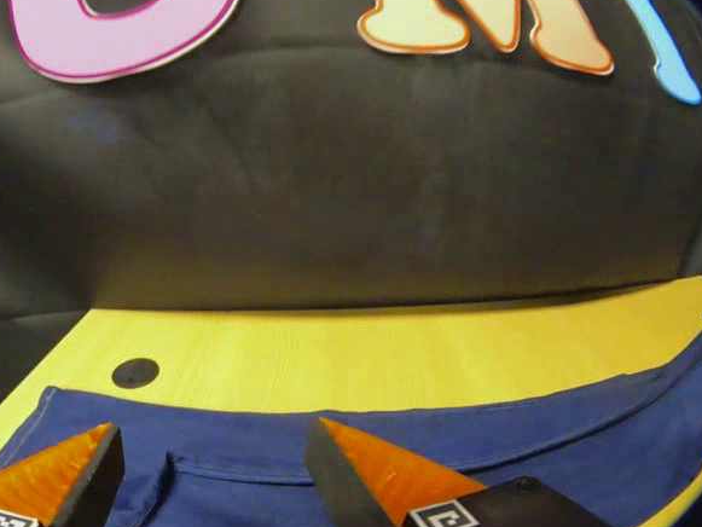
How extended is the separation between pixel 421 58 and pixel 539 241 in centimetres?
28.4

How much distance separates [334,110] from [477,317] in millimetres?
323

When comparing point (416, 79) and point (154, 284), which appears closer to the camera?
point (416, 79)

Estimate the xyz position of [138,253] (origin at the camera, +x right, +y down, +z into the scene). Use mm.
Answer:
(-245, -15, 400)

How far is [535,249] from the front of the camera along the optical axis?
468mm

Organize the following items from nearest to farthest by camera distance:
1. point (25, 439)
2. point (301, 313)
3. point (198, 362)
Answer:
point (25, 439) < point (198, 362) < point (301, 313)

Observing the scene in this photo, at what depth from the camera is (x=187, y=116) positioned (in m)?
0.317

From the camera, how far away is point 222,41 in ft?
0.920

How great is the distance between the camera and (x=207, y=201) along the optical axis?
37.3 centimetres

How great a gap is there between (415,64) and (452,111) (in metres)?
0.064

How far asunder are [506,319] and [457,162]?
0.229m

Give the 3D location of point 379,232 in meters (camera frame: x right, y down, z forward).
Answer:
(0.033, -0.037, 0.423)

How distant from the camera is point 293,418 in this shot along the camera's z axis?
1.000 ft

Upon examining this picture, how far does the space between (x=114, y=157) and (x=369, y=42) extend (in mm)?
285

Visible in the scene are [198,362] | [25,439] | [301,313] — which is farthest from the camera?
[301,313]

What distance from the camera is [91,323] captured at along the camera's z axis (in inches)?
16.94

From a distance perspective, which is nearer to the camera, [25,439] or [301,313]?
[25,439]

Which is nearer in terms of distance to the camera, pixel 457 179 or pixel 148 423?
pixel 148 423

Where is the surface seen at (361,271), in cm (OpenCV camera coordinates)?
(1.3, 1.0, 45.1)

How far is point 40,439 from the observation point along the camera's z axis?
0.231 m

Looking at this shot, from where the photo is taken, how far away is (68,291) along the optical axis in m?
0.412

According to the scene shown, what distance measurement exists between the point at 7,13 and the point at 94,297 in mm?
432

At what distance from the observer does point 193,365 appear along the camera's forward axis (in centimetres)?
37.3
